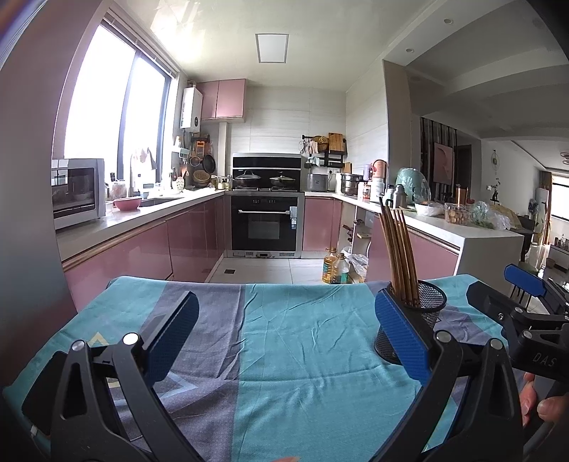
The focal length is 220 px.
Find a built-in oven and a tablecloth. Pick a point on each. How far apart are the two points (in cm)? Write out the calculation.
Built-in oven: pixel (264, 227), depth ≈ 251.3 cm
Tablecloth: pixel (302, 355), depth ≈ 26.5 cm
Difference in the image plane ≈ 33.7 cm
Depth difference = 251.3 − 26.5 = 224.8 cm
Straight-line distance = √(difference in the image plane² + depth difference²) = √(33.7² + 224.8²) = 227.3 cm
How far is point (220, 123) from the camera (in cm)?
262.7
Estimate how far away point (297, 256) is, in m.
2.610
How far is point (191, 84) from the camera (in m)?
2.100
